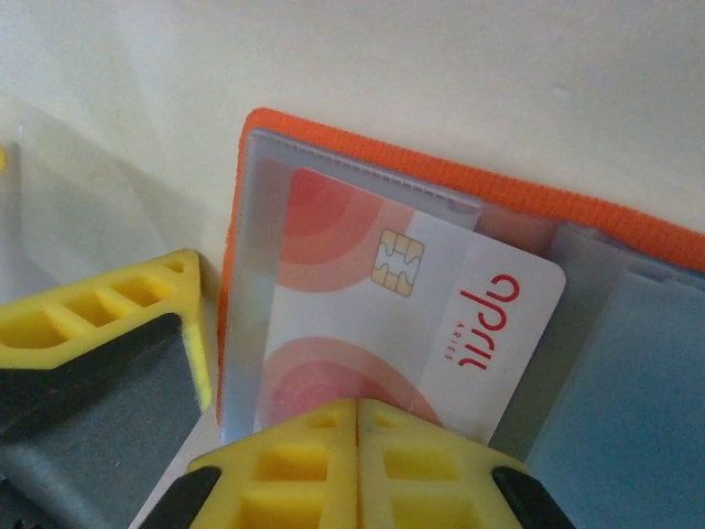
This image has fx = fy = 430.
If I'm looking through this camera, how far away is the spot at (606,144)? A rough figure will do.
around 67 mm

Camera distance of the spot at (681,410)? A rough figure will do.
around 70 mm

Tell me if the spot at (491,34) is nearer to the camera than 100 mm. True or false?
true

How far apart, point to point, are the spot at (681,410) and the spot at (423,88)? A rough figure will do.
around 70 mm

